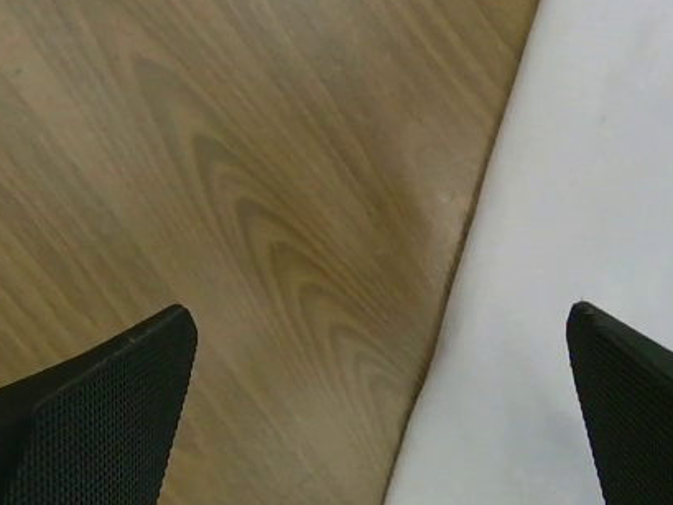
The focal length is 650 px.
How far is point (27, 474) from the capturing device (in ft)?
0.295

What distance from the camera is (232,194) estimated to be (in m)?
0.253

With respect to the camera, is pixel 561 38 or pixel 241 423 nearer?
pixel 561 38

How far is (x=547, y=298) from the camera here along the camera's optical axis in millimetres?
256

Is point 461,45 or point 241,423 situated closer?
point 461,45

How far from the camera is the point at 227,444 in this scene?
0.268 metres

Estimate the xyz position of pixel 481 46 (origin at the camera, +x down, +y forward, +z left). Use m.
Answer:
(-0.080, 0.243, -0.056)

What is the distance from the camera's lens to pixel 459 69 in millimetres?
245

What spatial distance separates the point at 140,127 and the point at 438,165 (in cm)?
11.4

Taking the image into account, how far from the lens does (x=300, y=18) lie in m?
0.243

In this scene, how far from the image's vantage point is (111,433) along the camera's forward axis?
0.113 m

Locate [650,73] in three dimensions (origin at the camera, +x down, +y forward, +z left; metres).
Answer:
(-0.071, 0.241, -0.124)

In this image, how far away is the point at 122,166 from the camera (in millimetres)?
252

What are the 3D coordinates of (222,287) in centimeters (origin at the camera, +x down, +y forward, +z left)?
(1.3, 25.9, 4.4)

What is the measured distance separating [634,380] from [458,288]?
154 mm

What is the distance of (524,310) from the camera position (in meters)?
0.257

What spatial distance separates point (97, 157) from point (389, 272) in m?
0.119

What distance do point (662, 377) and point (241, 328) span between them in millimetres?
188

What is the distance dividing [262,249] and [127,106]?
73 millimetres

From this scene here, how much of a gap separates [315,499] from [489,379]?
0.087 metres
